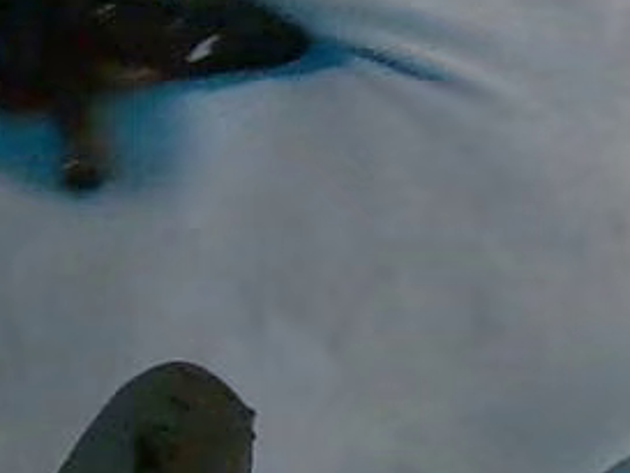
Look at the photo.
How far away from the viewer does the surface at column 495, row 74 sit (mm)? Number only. 327
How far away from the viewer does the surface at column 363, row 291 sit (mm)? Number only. 304
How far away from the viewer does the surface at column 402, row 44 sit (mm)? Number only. 320
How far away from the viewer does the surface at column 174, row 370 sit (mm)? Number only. 93
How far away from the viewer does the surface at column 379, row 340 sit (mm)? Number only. 304
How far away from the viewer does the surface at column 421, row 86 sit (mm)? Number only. 321
